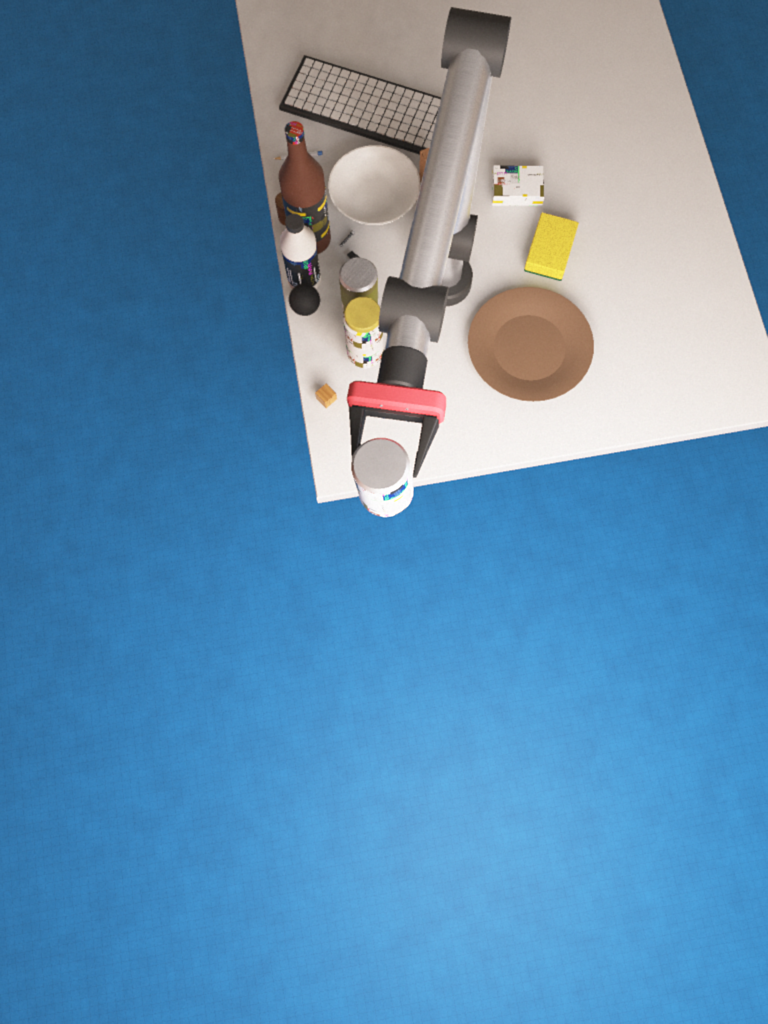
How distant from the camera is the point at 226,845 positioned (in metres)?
2.213

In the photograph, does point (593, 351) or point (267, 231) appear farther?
point (267, 231)

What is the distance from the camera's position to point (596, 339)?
1.681 m

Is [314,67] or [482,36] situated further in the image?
[314,67]

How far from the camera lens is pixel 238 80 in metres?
2.825

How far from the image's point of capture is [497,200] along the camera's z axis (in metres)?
1.746

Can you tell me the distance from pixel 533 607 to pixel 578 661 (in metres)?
0.172

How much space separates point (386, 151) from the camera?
5.779ft

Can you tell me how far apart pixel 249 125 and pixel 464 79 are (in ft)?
5.588

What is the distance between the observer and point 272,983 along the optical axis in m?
2.129

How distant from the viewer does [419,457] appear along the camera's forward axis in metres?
1.211

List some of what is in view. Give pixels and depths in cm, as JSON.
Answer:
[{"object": "bowl", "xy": [374, 185], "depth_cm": 177.1}, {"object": "can", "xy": [382, 476], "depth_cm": 115.8}]

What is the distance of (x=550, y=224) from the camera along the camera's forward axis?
1712mm

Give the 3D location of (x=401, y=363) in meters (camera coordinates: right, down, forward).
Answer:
(0.023, -0.194, 1.226)

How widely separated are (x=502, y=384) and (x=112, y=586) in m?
1.242

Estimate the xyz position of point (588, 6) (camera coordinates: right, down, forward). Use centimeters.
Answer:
(41.2, -101.9, 188.9)

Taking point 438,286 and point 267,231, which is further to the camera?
point 267,231

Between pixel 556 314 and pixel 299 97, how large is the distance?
66.4 centimetres
